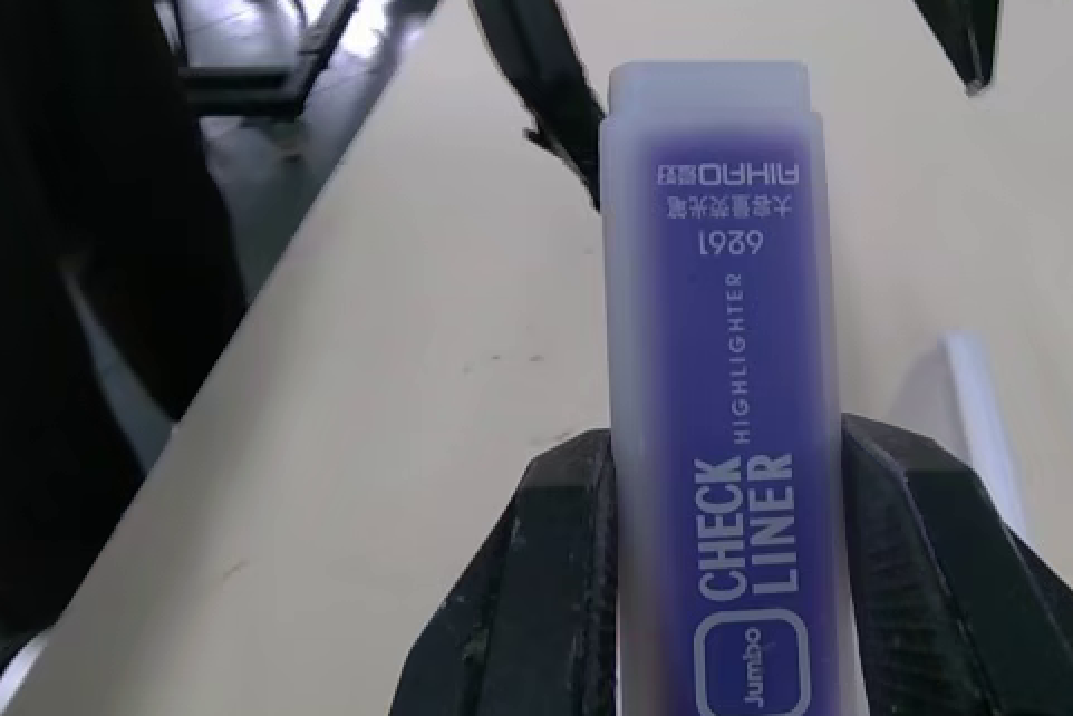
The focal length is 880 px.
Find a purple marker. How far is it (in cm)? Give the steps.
Location: (737, 650)
Edge pixels: (618, 485), (837, 475)
Apparent size = √((837 - 618)² + (485 - 475)²) = 219 px
Real size ≈ 2.2 cm
Distance = focal length × real size / apparent size = 880 × 2.2 / 219 = 8.8 cm
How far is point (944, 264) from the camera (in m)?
0.367
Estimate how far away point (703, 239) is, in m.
0.090
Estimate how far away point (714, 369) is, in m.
0.089
